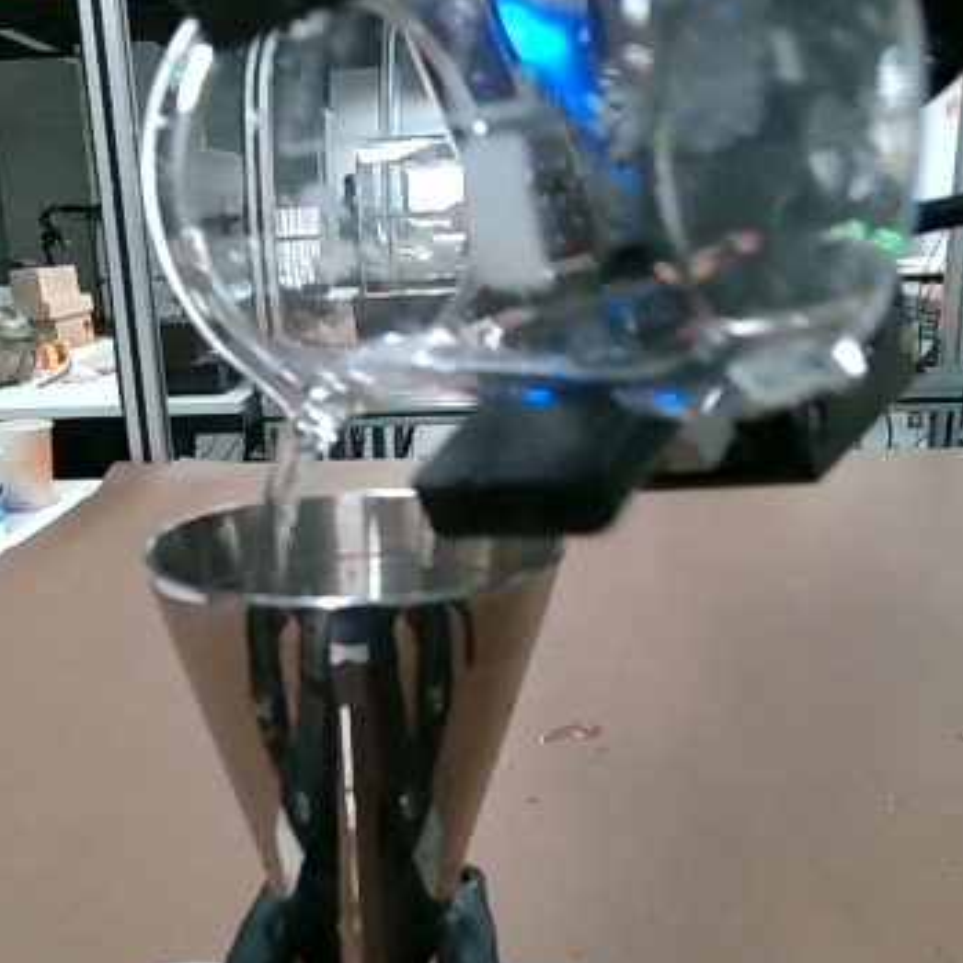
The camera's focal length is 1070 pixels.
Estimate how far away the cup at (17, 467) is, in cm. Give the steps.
Real size ≈ 9.4 cm
Edges: (16, 420), (19, 511)
Size in the image = √((19 − 16)² + (511 − 420)²) = 91 px
Distance from the camera = focal length × real size ÷ size in the image = 1070 × 9.4 ÷ 91 = 110.5 cm
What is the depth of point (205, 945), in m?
0.41
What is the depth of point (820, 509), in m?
0.98
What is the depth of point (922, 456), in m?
1.17
